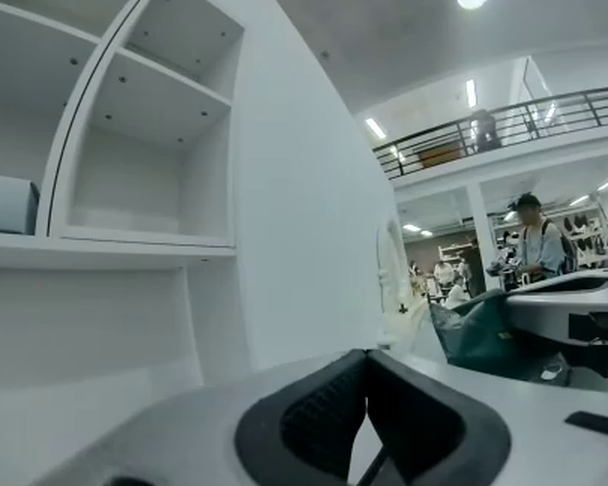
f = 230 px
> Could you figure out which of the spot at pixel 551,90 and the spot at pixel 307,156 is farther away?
the spot at pixel 551,90
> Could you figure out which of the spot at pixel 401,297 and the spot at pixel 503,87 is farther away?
the spot at pixel 503,87
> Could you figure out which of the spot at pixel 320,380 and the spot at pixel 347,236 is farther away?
the spot at pixel 347,236
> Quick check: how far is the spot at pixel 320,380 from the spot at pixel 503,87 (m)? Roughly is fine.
5.5 m
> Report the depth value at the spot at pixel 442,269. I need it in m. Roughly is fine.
3.8 m
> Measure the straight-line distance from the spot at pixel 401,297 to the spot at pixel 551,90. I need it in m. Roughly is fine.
4.8 m
